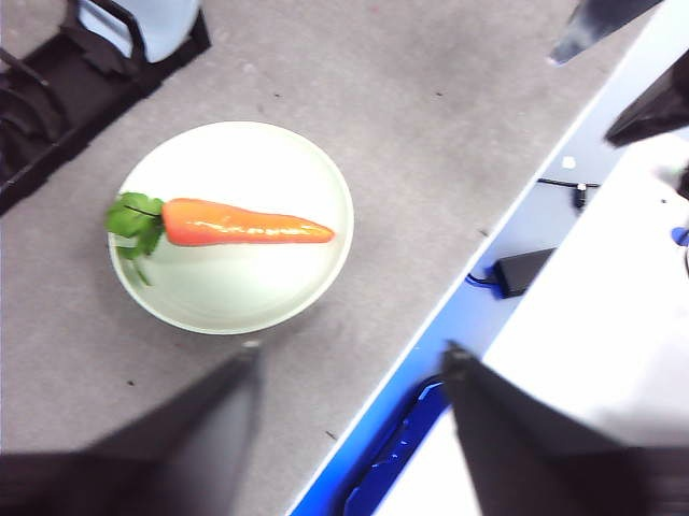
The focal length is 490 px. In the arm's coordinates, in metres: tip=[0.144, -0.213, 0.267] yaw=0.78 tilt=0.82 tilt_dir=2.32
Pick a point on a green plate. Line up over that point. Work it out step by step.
Green plate: pixel (231, 280)
Going straight down, the gripper lands at: (343, 450)
Gap right in the picture ≈ -0.095 m
Gap up in the picture ≈ 0.133 m
Picture right, in the arm's axes = (cos(yaw), sin(yaw)) = (cos(0.78), sin(0.78)) = (0.711, 0.703)
Picture up, in the arm's axes = (-sin(yaw), cos(yaw)) = (-0.703, 0.711)
Move = gap right × picture right + gap up × picture up = -0.095 × (0.711, 0.703) + 0.133 × (-0.703, 0.711) = (-0.161, 0.028) m
New position = tip + move = (0.144, -0.213) + (-0.161, 0.028) = (-0.017, -0.185) m
Distance to move = √((-0.161)² + 0.028²) = 0.163 m
Lined up before the move (within 0.02 m)? 0.163 ≥ 0.02, so no
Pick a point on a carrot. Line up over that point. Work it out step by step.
Carrot: pixel (247, 225)
Going straight down, the gripper lands at: (343, 450)
Gap right in the picture ≈ -0.082 m
Gap up in the picture ≈ 0.172 m
Picture right, in the arm's axes = (cos(yaw), sin(yaw)) = (cos(0.78), sin(0.78)) = (0.711, 0.703)
Picture up, in the arm's axes = (-sin(yaw), cos(yaw)) = (-0.703, 0.711)
Move = gap right × picture right + gap up × picture up = -0.082 × (0.711, 0.703) + 0.172 × (-0.703, 0.711) = (-0.179, 0.065) m
New position = tip + move = (0.144, -0.213) + (-0.179, 0.065) = (-0.035, -0.148) m
Distance to move = √((-0.179)² + 0.065²) = 0.190 m
Lined up before the move (within 0.02 m)? 0.190 ≥ 0.02, so no
